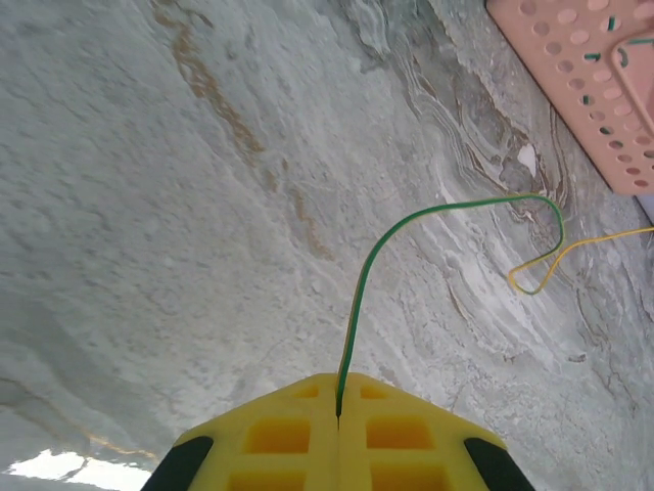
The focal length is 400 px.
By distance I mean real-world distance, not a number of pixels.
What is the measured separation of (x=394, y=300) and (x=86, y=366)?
0.424 ft

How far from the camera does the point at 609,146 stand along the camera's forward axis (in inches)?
10.83

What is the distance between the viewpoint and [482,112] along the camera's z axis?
0.233 meters

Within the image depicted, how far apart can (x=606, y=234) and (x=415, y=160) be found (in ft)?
0.677

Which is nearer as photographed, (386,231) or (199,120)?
(199,120)

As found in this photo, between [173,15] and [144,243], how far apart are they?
0.082 metres

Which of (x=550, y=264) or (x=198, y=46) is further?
(x=550, y=264)

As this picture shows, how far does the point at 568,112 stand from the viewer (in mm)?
268

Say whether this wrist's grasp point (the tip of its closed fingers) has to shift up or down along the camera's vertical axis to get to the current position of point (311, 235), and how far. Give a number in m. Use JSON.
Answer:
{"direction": "up", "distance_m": 0.039}

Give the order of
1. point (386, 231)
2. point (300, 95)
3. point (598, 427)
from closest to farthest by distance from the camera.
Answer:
point (300, 95), point (386, 231), point (598, 427)

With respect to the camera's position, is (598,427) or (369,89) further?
(598,427)

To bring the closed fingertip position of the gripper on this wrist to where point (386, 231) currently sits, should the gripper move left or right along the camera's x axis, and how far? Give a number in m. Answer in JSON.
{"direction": "right", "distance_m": 0.025}

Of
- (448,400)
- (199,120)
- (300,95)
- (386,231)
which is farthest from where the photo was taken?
(448,400)

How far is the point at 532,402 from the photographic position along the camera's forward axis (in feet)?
0.836

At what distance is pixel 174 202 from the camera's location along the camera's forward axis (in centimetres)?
14.2

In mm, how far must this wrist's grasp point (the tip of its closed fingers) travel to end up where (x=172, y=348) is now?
75

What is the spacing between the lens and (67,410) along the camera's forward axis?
0.406 feet

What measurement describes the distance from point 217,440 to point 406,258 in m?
0.149

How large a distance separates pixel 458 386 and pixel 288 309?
0.113 metres

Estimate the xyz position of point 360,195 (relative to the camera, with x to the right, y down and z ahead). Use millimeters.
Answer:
(13, -23, 185)

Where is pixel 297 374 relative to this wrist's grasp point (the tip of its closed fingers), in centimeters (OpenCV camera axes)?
(-1.5, 1.8, 7.3)

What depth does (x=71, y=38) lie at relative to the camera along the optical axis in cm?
12.6

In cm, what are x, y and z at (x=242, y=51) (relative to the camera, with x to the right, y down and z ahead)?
(-3.5, -7.6, 15.6)

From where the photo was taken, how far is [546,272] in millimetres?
265

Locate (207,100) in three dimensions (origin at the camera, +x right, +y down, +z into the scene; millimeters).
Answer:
(-46, -54, 149)

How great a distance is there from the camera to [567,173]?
28.2 cm

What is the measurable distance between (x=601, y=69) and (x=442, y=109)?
0.324 feet
